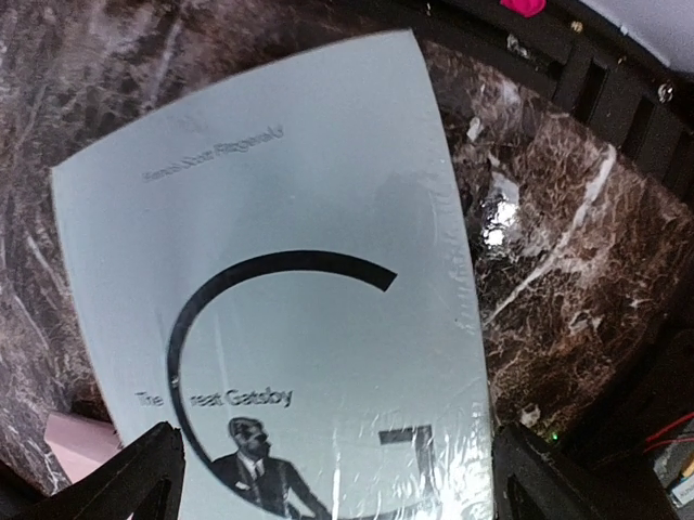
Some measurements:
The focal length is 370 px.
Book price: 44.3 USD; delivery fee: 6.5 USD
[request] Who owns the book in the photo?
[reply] I can't tell from the photo who owns it.
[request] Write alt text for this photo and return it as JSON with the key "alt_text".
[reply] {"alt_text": "A pale copy of The Great Gatsby on a glossy brown marbled surface, seen from a gripper's camera"}
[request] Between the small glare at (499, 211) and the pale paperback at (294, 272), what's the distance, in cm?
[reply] 7.5 cm
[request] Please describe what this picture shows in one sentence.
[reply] A pale book with a large black letter G and a suited man on its cover lies on a dark, marbled brown surface, with black gripper parts showing at the bottom edge.
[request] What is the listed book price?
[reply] 44.3 USD
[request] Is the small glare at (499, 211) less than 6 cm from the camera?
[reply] No
